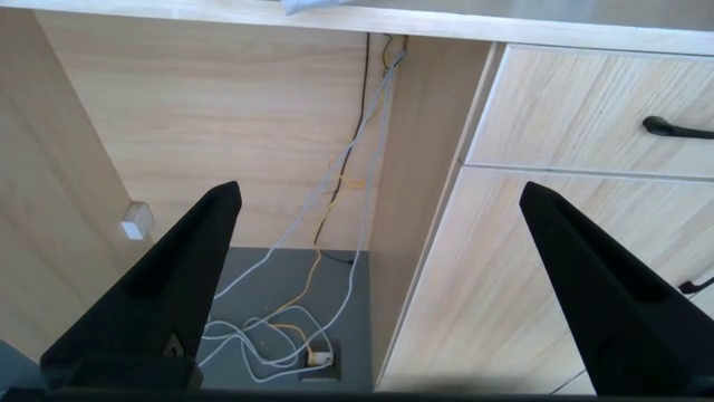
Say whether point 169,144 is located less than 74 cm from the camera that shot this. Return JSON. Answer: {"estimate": false}
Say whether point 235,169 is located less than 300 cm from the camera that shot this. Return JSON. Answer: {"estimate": true}
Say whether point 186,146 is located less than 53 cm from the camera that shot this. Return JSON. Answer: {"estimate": false}
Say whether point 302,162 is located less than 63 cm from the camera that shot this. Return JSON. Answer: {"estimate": false}
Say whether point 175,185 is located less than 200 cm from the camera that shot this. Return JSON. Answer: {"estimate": true}
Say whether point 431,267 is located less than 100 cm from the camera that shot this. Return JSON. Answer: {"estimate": true}
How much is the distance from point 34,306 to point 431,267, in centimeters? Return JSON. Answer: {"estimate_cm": 90.5}
